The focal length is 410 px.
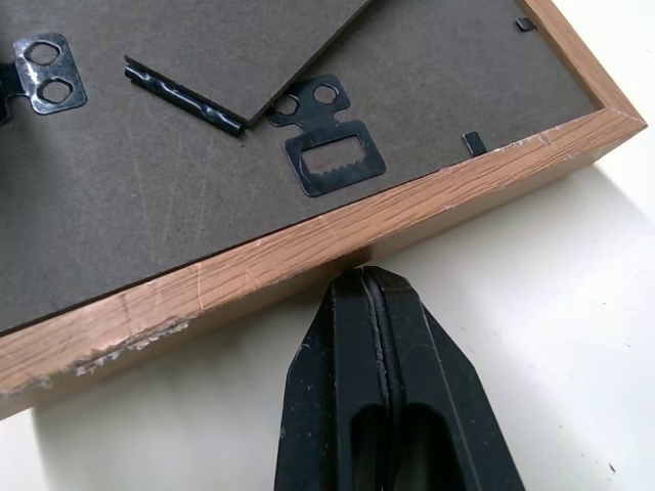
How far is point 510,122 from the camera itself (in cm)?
11.0

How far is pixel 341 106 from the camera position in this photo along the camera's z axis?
10.3 centimetres

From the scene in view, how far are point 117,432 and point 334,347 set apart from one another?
6.0 centimetres

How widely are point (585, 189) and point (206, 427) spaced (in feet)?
0.442

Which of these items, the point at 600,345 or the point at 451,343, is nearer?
the point at 451,343

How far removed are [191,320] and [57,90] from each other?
0.065 metres

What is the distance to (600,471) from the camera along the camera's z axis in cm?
9.6

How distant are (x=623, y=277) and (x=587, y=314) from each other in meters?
0.019

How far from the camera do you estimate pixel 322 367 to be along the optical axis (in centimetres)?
6.6

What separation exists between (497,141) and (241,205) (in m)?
0.069

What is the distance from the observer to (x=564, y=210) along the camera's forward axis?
0.420ft

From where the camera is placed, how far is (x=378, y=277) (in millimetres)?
79

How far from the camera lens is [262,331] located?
0.098m

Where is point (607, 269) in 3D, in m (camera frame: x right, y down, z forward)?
(0.086, 0.007, 0.120)

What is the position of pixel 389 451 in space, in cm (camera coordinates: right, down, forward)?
(1.0, 3.2, 6.1)

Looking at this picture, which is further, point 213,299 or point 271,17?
point 271,17

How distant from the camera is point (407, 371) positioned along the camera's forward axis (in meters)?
0.061

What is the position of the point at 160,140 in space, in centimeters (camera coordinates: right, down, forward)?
(-3.7, -2.4, 9.1)

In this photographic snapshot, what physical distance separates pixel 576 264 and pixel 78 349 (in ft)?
0.424

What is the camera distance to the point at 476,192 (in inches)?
3.73
